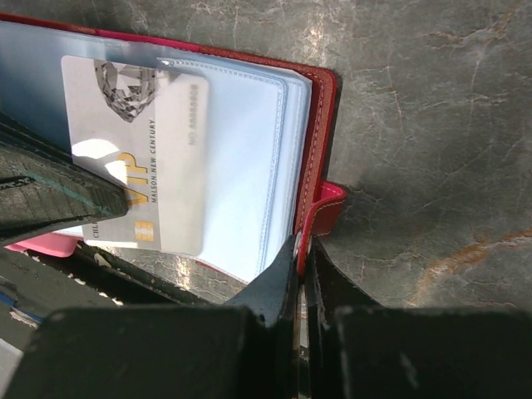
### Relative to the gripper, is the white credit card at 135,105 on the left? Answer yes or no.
yes

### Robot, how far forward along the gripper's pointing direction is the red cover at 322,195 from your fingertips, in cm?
1.1 cm

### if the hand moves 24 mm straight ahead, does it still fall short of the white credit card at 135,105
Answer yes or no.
yes

